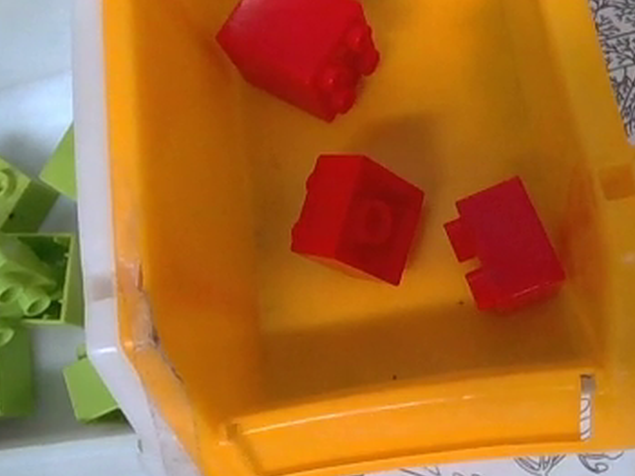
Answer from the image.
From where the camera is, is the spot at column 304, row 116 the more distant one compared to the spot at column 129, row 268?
yes
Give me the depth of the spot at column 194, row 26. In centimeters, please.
22.9
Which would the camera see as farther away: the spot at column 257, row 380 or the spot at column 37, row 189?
spot at column 37, row 189
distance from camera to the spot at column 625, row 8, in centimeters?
23.6
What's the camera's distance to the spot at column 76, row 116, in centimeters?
18.9
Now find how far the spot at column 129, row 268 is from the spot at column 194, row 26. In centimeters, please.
9.5
